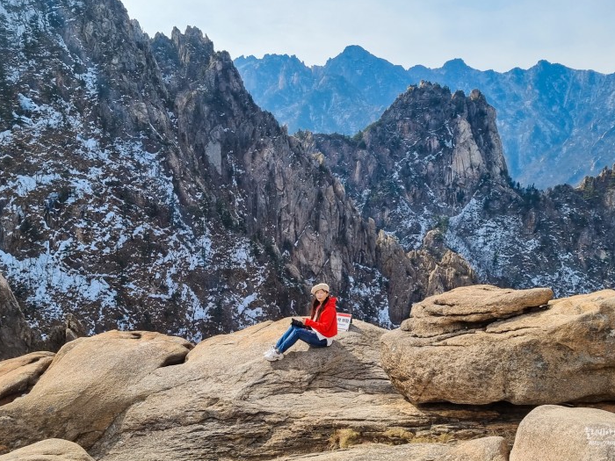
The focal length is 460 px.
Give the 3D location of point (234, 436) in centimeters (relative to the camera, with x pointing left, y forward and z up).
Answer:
(200, 1248, -561)

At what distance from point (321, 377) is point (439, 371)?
3951mm

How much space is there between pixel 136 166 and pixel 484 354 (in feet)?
225

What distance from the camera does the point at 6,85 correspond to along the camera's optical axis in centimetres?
6535

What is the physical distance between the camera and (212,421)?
12957 mm

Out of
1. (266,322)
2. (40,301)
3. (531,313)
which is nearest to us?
(531,313)

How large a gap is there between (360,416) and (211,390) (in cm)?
460

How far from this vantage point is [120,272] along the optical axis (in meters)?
58.3

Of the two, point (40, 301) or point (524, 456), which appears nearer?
point (524, 456)

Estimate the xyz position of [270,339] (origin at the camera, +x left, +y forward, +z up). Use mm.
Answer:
(1330, 16308, -3871)

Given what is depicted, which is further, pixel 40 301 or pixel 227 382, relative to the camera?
pixel 40 301

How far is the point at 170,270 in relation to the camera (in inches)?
2538

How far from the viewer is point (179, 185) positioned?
7537 centimetres

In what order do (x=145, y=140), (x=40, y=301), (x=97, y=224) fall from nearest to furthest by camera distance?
(x=40, y=301) → (x=97, y=224) → (x=145, y=140)

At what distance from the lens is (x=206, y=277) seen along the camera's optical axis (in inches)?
2667

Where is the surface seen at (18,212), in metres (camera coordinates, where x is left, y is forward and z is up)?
(34.93, 55.20, 2.22)

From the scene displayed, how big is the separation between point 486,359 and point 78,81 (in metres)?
81.4

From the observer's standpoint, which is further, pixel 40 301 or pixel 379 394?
pixel 40 301

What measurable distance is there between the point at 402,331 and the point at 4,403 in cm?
1269

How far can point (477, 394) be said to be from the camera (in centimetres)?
1155

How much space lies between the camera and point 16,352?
35435 millimetres

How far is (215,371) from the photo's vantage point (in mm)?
14799

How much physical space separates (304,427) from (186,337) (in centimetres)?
4938
